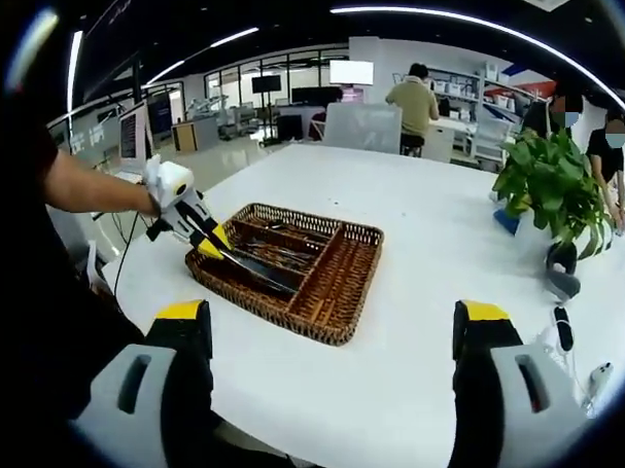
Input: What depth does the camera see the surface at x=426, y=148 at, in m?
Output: Somewhere near 2.379 m.
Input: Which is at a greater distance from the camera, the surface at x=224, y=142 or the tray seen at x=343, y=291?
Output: My answer is the surface at x=224, y=142.
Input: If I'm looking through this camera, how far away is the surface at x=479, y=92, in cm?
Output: The depth is 281.5 cm.
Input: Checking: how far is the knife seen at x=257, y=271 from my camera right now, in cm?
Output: I'd say 37.1 cm.
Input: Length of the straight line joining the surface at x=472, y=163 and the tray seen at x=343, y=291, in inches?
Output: approx 105.1 in
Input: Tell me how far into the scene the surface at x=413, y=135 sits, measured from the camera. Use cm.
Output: 200.9 cm or so.
